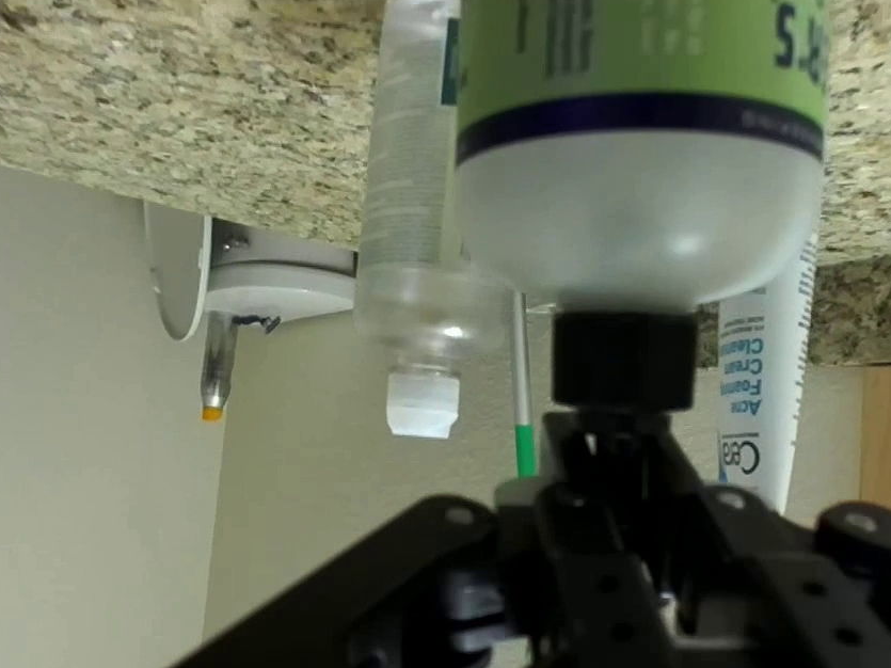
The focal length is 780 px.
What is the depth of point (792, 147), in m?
0.126
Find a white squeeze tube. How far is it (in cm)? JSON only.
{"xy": [766, 314], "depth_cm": 29.3}
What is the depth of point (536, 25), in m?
0.125
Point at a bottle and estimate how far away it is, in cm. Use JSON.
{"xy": [643, 90], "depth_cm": 12.0}
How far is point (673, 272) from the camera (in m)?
0.132
